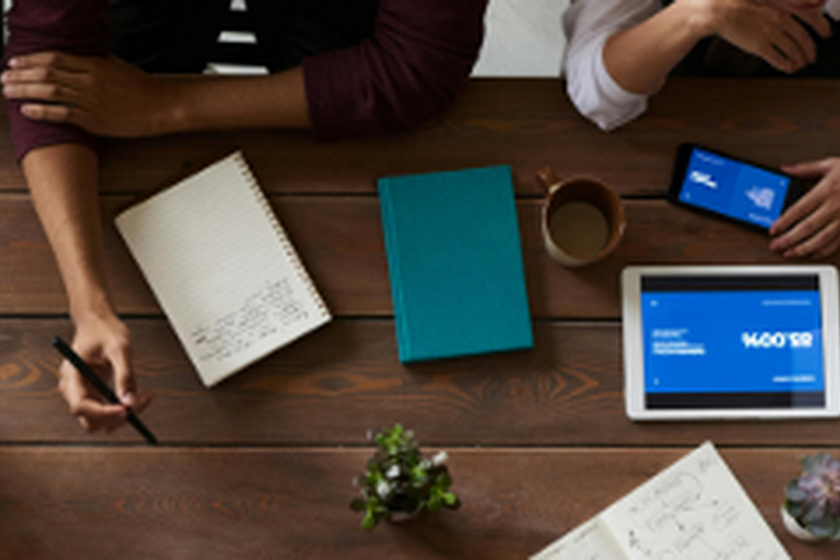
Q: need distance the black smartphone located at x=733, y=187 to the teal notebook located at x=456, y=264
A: 1.1 ft
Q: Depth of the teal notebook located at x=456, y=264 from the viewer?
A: 4.1 ft
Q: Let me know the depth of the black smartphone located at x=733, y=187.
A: 4.2 ft
